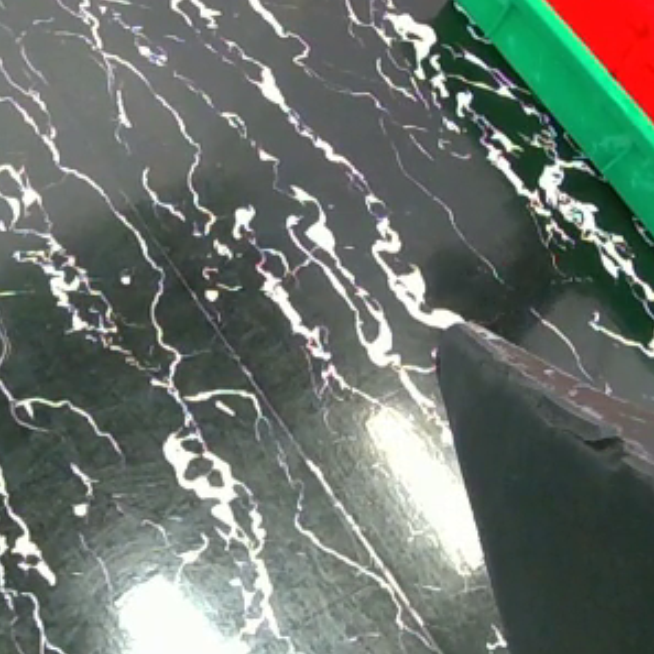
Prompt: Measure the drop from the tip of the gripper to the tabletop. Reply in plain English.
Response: The tips are 11.7 inches up.

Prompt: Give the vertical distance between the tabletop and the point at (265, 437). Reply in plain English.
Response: It's 0.0 inches up.

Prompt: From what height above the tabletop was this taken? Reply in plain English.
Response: The camera is at 17.2 inches.

